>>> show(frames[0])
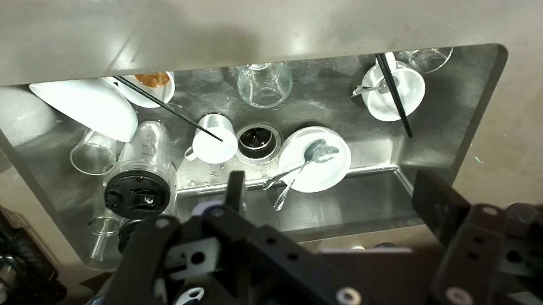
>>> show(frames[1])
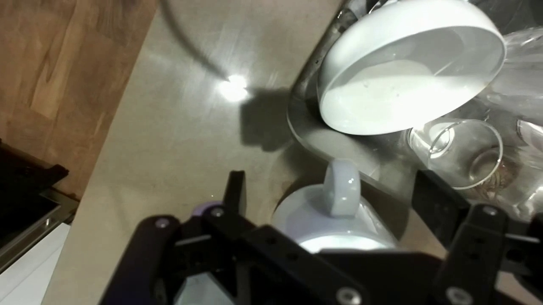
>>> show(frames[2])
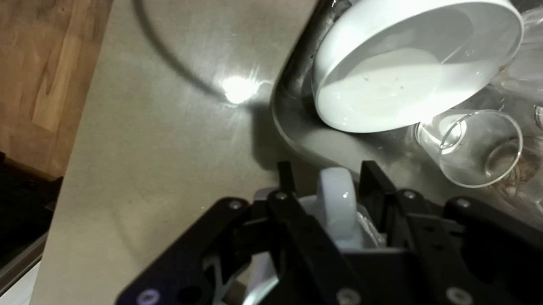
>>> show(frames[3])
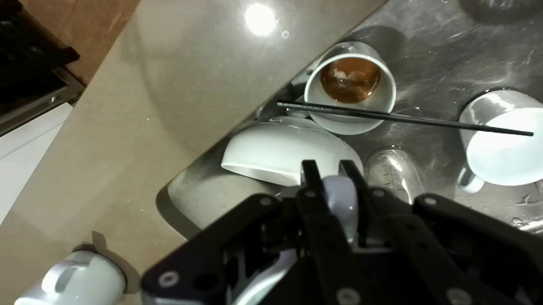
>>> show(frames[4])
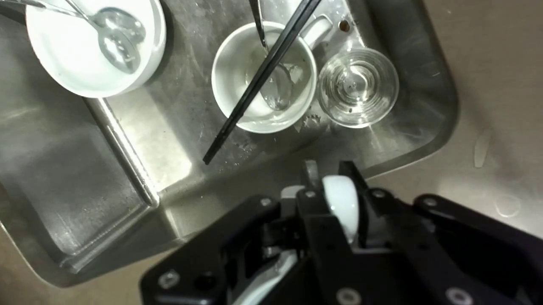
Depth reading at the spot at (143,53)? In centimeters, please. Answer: The spot at (143,53) sits about 38.2 cm away.
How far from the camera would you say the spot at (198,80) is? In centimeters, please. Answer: Close to 41.8 cm.
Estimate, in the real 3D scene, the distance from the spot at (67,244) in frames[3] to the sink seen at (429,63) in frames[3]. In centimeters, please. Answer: Somewhere around 47.0 cm.
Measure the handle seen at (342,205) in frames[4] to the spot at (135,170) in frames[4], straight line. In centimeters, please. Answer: ~41.1 cm
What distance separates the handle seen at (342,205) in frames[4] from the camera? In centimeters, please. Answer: Its depth is about 13.0 cm.
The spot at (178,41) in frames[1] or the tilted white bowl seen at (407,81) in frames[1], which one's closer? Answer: The spot at (178,41) in frames[1] is nearer.
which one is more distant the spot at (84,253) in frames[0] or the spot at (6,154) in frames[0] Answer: That would be the spot at (84,253) in frames[0].
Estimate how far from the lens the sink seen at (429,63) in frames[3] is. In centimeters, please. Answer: About 34.4 cm from the camera.
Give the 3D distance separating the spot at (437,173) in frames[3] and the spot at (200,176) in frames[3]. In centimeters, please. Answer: roughly 30.8 cm
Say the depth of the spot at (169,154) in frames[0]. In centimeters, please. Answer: Its depth is about 59.4 cm.
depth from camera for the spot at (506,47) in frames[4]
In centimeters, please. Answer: Close to 17.3 cm.
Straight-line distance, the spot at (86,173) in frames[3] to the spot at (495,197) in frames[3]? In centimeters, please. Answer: The distance is about 48.1 cm.
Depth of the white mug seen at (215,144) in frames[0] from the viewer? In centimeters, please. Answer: Around 61.4 cm.
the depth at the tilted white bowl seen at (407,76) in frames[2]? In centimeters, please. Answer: 27.6 cm, roughly.
